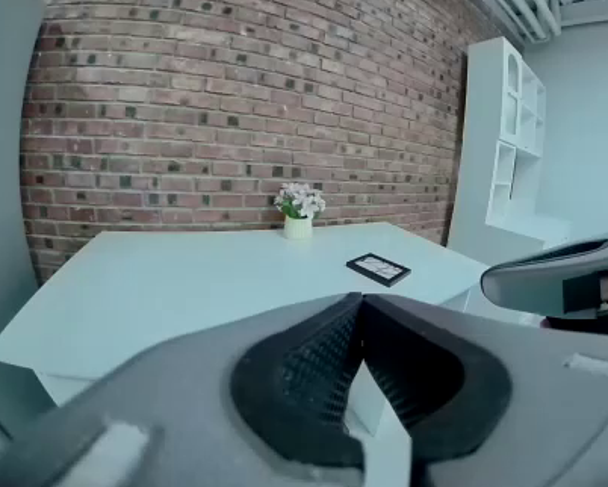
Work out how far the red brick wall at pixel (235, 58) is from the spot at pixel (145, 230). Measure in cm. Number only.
68.3
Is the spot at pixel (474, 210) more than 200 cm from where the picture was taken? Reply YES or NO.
NO
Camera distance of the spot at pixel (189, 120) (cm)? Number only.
68.9
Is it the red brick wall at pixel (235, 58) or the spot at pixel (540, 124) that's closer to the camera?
red brick wall at pixel (235, 58)
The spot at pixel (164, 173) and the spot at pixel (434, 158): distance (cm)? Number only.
132.5
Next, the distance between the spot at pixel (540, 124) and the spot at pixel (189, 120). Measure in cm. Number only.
241.5
